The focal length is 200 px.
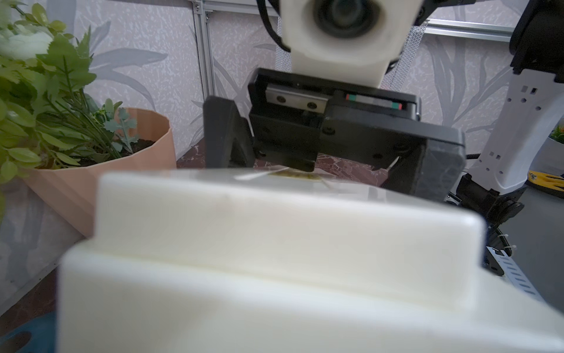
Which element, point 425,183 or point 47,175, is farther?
point 47,175

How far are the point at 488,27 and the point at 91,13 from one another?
871 millimetres

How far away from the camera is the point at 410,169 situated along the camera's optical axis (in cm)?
10.3

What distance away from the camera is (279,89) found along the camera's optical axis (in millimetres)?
123

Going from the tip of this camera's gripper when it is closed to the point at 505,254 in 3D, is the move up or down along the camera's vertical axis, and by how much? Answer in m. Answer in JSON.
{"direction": "down", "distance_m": 0.110}

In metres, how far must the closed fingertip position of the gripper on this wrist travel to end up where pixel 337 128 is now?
0.08

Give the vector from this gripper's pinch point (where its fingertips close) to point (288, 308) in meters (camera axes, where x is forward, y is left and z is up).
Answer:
(-0.050, -0.002, 0.022)

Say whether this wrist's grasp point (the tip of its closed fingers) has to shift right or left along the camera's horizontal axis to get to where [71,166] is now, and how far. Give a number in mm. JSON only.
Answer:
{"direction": "left", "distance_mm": 267}

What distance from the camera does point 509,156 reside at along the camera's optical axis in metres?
0.32

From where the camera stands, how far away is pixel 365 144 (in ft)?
0.39

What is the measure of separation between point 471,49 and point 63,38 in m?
0.82

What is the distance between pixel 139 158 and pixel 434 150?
33.0 centimetres

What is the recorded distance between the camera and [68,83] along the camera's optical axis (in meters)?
0.22

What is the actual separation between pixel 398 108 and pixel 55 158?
1.183 ft

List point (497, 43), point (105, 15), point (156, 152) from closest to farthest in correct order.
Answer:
1. point (156, 152)
2. point (105, 15)
3. point (497, 43)

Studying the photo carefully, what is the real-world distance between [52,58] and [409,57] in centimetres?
65.8

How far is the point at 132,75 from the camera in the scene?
449mm

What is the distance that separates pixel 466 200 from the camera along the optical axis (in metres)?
0.41

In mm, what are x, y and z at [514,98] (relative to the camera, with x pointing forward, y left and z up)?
(292, -345, 107)

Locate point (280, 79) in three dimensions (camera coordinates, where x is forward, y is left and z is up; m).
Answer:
(0.122, 0.000, 0.055)

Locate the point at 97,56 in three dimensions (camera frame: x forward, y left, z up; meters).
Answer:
(0.373, 0.347, 0.210)

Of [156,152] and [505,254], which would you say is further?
[505,254]

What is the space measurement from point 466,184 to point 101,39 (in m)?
0.76

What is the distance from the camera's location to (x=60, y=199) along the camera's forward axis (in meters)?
0.26

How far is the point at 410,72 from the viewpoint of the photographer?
58.5cm

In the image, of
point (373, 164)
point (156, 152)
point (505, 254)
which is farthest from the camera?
point (505, 254)
